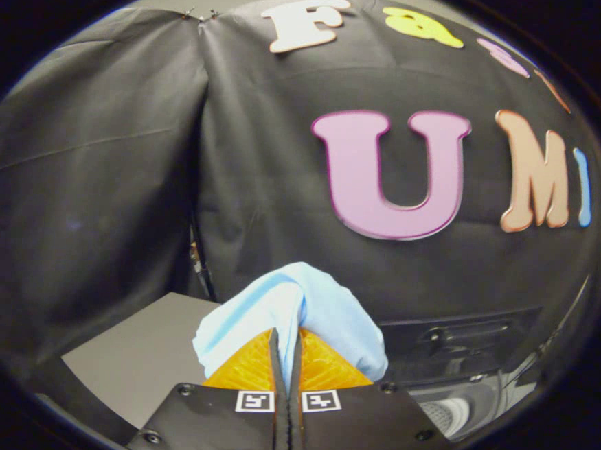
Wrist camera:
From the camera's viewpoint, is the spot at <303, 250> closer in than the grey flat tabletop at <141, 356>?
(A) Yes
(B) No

(B)

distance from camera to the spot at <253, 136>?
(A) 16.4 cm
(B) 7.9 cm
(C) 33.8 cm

(C)

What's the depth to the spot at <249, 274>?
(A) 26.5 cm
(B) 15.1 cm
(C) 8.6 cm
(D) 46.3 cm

(D)

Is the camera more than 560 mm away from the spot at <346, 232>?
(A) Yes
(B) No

(B)

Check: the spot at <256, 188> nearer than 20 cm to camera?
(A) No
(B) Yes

(A)

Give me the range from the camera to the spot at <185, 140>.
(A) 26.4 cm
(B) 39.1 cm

(B)

